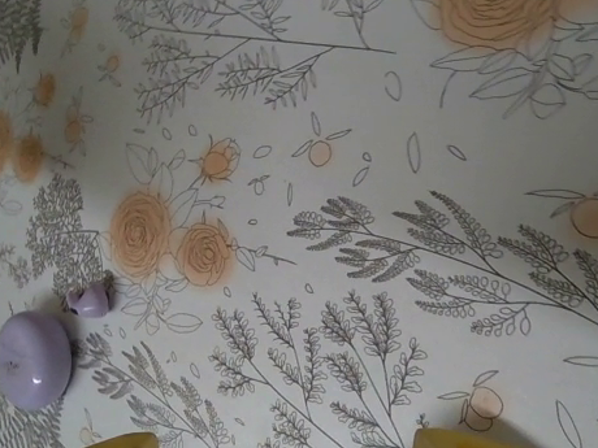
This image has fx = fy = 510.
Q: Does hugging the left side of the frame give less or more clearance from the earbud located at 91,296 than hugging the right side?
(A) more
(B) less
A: (B)
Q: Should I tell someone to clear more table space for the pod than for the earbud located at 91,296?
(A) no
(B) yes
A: (B)
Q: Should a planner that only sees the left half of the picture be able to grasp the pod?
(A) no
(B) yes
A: (B)
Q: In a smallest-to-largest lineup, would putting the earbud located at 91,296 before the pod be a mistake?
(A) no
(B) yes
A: (A)
